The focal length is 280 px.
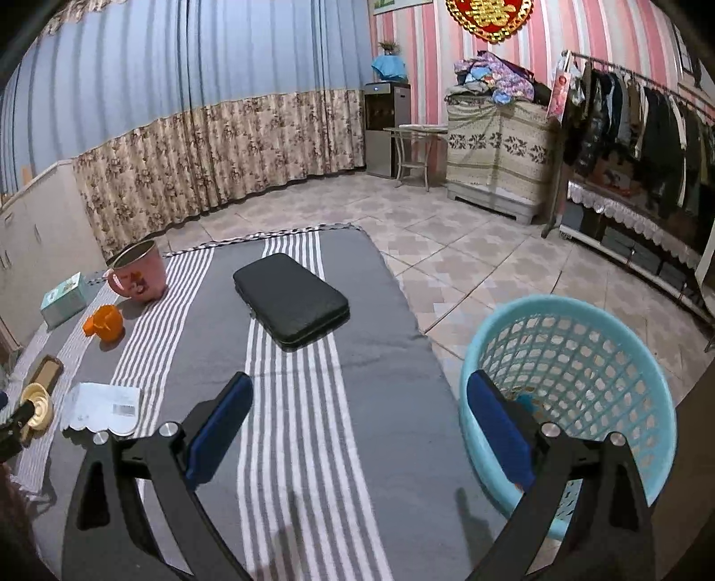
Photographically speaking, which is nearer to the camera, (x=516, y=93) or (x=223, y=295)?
(x=223, y=295)

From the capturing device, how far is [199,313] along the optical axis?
0.949ft

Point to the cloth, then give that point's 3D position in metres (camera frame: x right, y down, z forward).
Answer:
(312,447), at (-0.032, 0.106, 0.168)

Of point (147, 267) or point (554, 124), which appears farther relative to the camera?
point (554, 124)

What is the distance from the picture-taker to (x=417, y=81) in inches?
80.77

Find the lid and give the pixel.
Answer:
(37,405)

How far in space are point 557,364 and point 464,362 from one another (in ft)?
0.62

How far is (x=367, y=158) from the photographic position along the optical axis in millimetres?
2671

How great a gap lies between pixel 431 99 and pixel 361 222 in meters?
1.61

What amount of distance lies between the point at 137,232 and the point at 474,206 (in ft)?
8.90

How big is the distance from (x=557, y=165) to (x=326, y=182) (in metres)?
2.07

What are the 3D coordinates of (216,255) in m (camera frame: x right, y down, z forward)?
(-0.226, -0.061, 0.396)

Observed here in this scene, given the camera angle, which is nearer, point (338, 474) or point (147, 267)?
point (338, 474)

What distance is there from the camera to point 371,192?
2.19 metres

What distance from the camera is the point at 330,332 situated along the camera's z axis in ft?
0.85

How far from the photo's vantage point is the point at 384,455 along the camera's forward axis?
162mm

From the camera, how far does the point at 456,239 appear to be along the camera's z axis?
1.45 meters

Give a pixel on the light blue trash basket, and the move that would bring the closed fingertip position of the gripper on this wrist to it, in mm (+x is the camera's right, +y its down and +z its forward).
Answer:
(576, 375), offset (277, 67, 129)

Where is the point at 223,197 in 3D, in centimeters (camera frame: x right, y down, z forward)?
(-118.6, -84.6, 210.5)

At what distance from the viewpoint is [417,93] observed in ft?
7.02
